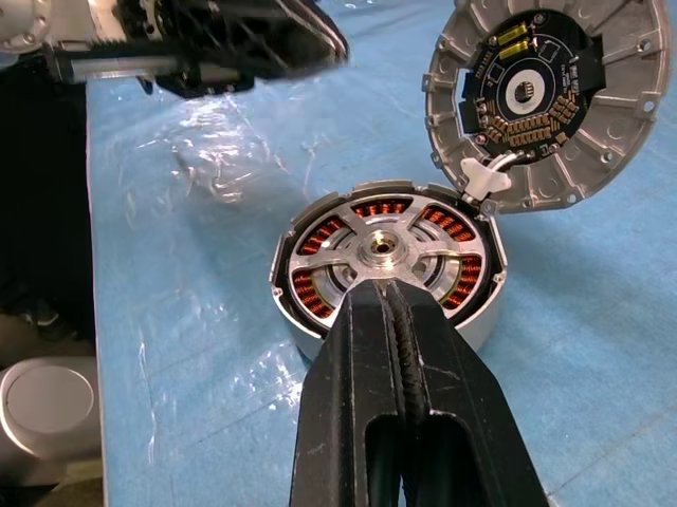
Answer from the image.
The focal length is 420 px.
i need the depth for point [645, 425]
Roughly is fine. Looks like 148 mm.
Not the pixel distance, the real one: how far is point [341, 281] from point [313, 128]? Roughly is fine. ~205 mm
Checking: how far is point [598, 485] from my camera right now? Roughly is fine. It's roughly 138 mm from the lens.
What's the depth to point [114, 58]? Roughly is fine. Roughly 143 mm.
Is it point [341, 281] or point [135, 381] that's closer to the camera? Pretty sure it's point [341, 281].
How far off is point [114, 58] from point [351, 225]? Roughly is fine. About 107 mm, straight-line.
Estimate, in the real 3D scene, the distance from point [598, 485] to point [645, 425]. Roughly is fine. The distance is about 30 mm.
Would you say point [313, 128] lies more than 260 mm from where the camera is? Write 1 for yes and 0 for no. 1
